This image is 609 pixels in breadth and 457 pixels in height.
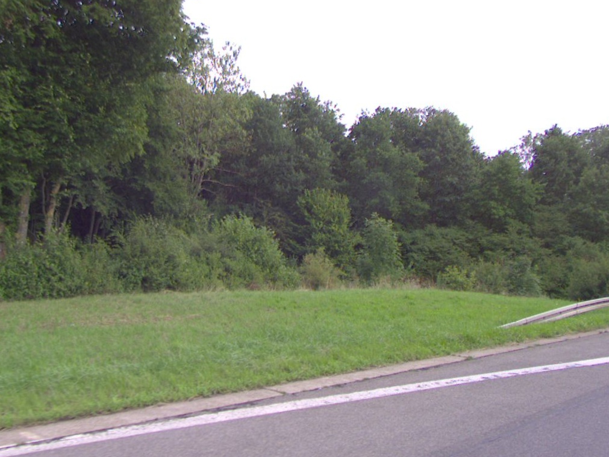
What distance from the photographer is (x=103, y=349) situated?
28.2 feet

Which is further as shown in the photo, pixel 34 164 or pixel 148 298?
pixel 34 164

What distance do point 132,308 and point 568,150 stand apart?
61575 millimetres

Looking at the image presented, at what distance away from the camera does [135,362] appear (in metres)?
7.42

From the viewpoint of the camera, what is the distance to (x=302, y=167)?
59550 millimetres

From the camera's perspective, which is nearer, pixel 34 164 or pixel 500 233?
pixel 34 164

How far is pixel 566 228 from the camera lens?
183 ft

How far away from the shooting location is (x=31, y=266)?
14800 mm

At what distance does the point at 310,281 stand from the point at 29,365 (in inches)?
718

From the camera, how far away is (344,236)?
50517 mm

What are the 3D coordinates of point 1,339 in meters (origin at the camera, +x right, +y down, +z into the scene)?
(-5.00, 1.76, 9.16)

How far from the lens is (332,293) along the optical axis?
2106 centimetres

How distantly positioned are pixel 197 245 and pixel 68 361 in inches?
536

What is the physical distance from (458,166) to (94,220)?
34.4m

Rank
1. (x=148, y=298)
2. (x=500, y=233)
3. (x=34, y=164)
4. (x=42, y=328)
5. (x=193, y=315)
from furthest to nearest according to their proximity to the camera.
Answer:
(x=500, y=233) > (x=34, y=164) > (x=148, y=298) > (x=193, y=315) > (x=42, y=328)

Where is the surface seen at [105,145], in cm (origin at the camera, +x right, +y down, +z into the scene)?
(-590, -240, 1728)

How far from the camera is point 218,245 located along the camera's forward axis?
20.8 meters

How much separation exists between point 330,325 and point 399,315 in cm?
397

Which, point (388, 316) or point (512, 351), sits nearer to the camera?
point (512, 351)

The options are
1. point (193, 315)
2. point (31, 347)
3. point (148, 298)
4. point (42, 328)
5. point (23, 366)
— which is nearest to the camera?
point (23, 366)

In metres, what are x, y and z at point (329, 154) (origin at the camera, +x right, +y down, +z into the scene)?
(2.04, -6.49, 56.38)

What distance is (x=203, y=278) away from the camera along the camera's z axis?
19186mm

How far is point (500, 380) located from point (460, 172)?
178 feet
